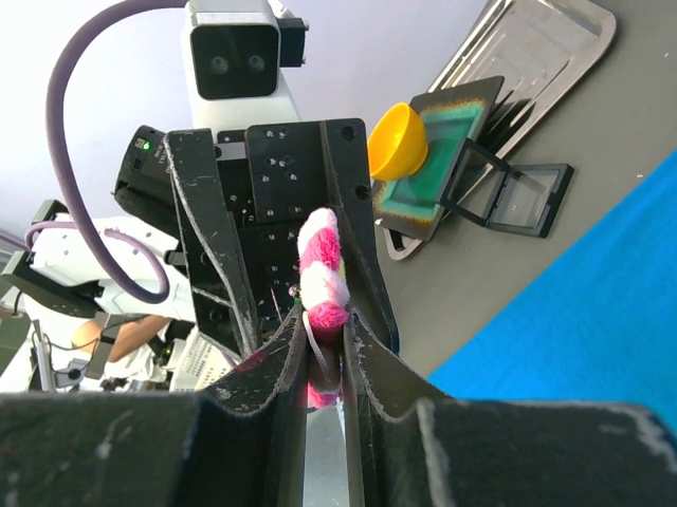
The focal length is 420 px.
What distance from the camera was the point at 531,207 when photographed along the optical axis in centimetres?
38.8

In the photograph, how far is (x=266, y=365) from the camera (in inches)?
3.56

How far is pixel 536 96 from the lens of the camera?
0.440 metres

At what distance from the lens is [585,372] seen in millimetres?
294

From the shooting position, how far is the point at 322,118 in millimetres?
718

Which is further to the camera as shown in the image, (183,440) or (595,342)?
(595,342)

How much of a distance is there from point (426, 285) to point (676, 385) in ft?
0.883

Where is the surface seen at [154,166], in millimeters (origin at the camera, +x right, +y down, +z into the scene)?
(-118, -58, 264)

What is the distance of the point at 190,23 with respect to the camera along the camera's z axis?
0.183m

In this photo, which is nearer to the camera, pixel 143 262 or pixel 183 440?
pixel 183 440

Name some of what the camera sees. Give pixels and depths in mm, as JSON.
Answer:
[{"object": "brooch", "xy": [321, 283], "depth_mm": 122}]

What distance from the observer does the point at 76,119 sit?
0.654 metres

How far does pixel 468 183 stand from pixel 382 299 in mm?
347

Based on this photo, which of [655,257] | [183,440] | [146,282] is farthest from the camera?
[146,282]

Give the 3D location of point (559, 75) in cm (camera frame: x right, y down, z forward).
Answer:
(22.7, -18.7, 42.2)

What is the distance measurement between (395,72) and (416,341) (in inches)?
18.39

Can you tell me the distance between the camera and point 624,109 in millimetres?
343

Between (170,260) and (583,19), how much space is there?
0.468 m
